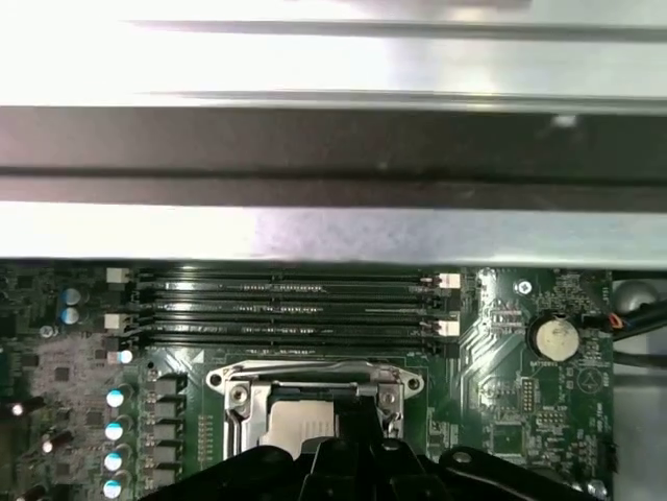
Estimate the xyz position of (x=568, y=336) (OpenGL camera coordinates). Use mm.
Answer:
(110, -38, -191)

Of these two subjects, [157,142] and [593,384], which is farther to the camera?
[593,384]

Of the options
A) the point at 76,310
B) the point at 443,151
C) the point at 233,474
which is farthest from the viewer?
the point at 76,310

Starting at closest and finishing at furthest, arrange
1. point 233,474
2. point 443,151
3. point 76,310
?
point 443,151 → point 233,474 → point 76,310

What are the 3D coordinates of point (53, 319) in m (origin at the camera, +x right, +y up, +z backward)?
(-0.135, -0.031, -0.198)

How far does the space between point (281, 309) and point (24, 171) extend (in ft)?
0.50

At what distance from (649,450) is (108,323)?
269 mm

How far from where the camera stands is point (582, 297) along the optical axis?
198 millimetres

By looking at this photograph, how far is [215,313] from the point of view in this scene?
0.20m

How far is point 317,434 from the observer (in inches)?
7.33

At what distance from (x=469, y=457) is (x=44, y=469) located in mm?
200

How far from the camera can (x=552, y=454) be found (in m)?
0.20

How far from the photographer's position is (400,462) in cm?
10.5

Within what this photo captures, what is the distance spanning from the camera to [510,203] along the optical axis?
48 mm

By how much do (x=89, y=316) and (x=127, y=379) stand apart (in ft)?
0.12

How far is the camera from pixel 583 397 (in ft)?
0.64

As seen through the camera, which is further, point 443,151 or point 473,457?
point 473,457

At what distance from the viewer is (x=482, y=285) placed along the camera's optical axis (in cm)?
19.8

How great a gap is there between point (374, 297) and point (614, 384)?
13.4 centimetres

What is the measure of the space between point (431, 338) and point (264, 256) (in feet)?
0.51

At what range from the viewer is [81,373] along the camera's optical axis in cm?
19.7

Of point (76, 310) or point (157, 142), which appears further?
point (76, 310)

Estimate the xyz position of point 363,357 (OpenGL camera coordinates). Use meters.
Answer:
(0.015, -0.048, -0.195)
